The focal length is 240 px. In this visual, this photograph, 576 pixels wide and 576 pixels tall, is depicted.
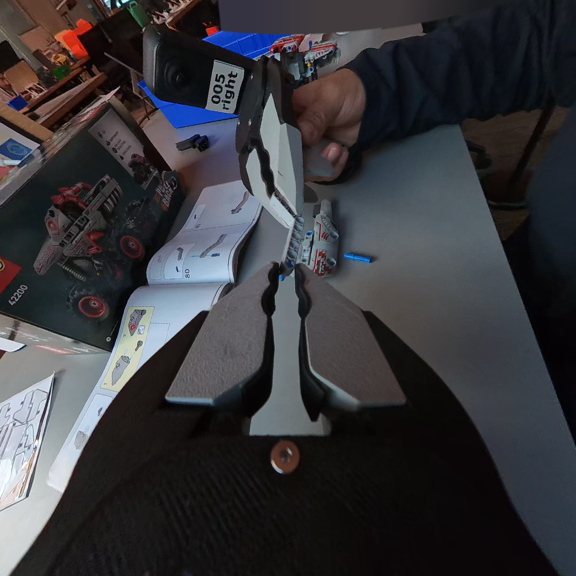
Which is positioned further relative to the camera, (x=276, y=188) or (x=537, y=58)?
(x=537, y=58)

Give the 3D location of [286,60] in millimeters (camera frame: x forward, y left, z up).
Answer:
(387, 3, 365)

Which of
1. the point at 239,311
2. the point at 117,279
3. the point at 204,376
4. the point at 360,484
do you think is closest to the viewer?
the point at 360,484

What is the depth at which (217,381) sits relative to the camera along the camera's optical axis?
0.069m

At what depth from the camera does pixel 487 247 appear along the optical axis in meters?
0.189

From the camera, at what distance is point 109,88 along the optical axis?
3.177m

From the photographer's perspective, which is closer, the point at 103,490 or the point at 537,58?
the point at 103,490

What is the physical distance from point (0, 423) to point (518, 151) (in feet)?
6.156

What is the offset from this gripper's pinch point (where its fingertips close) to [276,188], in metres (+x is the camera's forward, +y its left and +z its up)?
(0.019, 0.008, 0.055)

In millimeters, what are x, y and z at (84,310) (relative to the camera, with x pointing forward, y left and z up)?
(241, 203, -22)

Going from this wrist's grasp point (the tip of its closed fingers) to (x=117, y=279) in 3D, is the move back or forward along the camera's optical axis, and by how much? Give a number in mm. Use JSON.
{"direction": "forward", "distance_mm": 124}

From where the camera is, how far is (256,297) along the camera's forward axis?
0.103m

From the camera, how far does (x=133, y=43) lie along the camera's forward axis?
283.9 cm

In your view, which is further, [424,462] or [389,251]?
[389,251]

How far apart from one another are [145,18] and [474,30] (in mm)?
4201

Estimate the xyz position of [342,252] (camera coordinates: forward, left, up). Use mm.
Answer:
(234, -53, 34)

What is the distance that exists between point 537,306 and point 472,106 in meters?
0.212

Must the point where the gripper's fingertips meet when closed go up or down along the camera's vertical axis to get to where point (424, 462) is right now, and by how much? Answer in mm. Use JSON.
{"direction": "down", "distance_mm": 51}

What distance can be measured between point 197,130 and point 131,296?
46.2cm

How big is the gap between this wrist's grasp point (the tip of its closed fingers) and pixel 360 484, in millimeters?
119

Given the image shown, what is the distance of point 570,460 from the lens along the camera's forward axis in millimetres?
119

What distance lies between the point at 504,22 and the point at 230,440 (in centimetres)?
37.8

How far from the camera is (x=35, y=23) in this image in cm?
409.3

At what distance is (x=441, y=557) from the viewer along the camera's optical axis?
0.126 ft

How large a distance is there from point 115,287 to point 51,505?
0.193m

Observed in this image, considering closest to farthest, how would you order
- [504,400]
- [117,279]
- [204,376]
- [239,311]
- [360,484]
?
[360,484]
[204,376]
[239,311]
[504,400]
[117,279]

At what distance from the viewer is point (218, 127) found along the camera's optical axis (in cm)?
52.0
